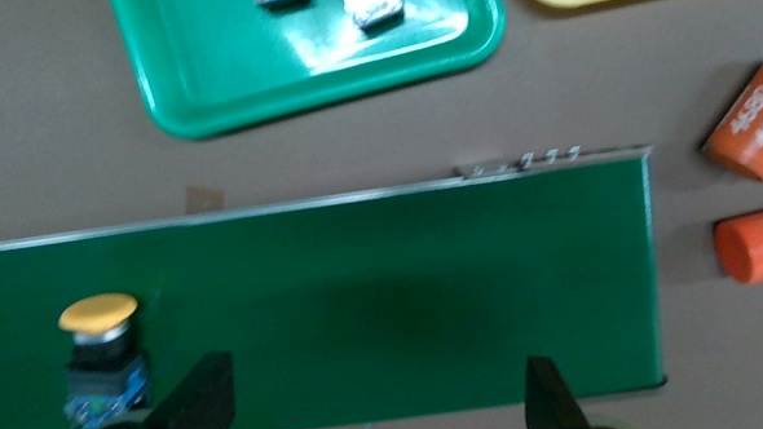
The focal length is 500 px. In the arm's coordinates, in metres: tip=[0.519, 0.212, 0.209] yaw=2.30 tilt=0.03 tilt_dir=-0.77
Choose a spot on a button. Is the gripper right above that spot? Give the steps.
Button: at (102, 361)
Where the gripper would land: (404, 256)
Offset right in the image ≈ -0.186 m
Offset up in the image ≈ -0.060 m
Image right, in the arm's axes = (cos(yaw), sin(yaw)) = (cos(2.30), sin(2.30)) = (-0.666, 0.746)
Image up, in the arm's axes = (-sin(yaw), cos(yaw)) = (-0.746, -0.666)
Move = offset right · image right + offset up · image up = -0.186 · (-0.666, 0.746) + (-0.060) · (-0.746, -0.666) = (0.169, -0.099) m
Target = tip + move = (0.519, 0.212) + (0.169, -0.099) = (0.688, 0.113) m
Length of the move = √(0.169² + (-0.099)²) = 0.196 m
Lined up (within 0.02 m)? 0.196 ≥ 0.02, so no
